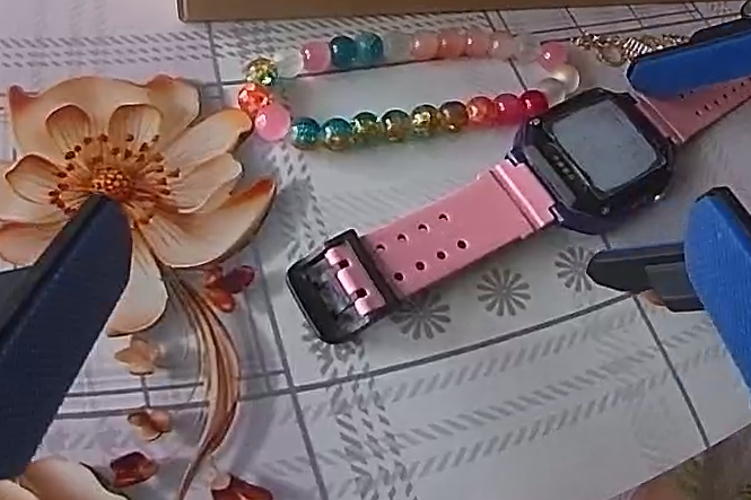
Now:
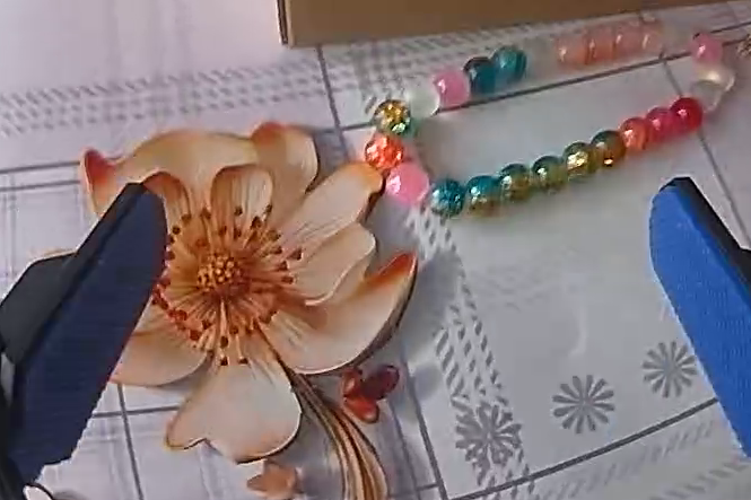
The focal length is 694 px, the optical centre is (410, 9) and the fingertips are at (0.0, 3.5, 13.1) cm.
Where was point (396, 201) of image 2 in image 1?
[262, 138]
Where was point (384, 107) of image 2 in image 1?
[255, 64]
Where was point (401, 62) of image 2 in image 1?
[276, 37]
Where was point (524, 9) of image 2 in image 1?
[386, 2]
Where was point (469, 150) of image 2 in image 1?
[327, 105]
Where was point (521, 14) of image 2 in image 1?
[383, 6]
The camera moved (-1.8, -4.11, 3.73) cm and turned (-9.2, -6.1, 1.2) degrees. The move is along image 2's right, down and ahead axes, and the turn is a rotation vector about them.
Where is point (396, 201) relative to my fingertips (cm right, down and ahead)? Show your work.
In image 1: (262, 138)
Lens distortion: small
Without the rotation = (262, 138) rotated by (9.2, 6.1, -1.2) degrees = (341, 26)
Parallax in y = 26 - 201 = -175 px
Pixels from centre = 26 - 9 = 17 px
Depth = (focal length * move down - pixels from centre * move ahead) / parallax = (694 * (-4.11) - 17 * 3.73) / (-175) = (-2852.34 - 63.41) / (-175) = -2915.75 / (-175) = 16.7 cm
Right of the camera = (x - centre x) * depth / focal length = (396 - 410) * 16.7 / 694 = -0.3 cm
Down from the camera = (y - centre y) * depth / focal length = (201 - 9) * 16.7 / 694 = 4.6 cm
From the fingertips = (right, down, depth) - fingertips = (-0.3, 4.6, 16.7) - (0.0, 3.5, 13.1) = (-0.3, 1.1, 3.6) cm
Would closing now pinch that exact spot? no
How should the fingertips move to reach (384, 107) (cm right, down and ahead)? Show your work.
In image 1: (255, 64)
Lens distortion: small
Without the rotation = (255, 64) rotated by (9.2, 6.1, -1.2) degrees = (331, -45)
Parallax in y = -45 - 107 = -152 px
Pixels from centre = -45 - 9 = -54 px
Depth = (focal length * move down - pixels from centre * move ahead) / parallax = (694 * (-4.11) - (-54) * 3.73) / (-152) = (-2852.34 - (-201.42)) / (-152) = -2650.92 / (-152) = 17.4 cm
Right of the camera = (x - centre x) * depth / focal length = (384 - 410) * 17.4 / 694 = -0.7 cm
Down from the camera = (y - centre y) * depth / focal length = (107 - 9) * 17.4 / 694 = 2.5 cm
From the fingertips = (right, down, depth) - fingertips = (-0.7, 2.5, 17.4) - (0.0, 3.5, 13.1) = (-0.7, -1.0, 4.3) cm
Would closing now pinch that exact spot? no
